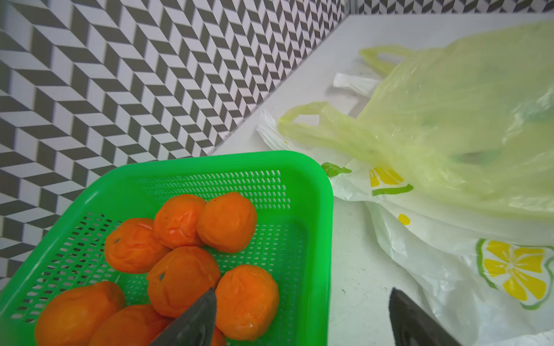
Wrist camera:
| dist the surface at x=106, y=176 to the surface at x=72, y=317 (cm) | 17.1 |
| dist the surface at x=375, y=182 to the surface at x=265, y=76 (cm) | 39.9 |
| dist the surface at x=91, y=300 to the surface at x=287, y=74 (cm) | 55.1 |
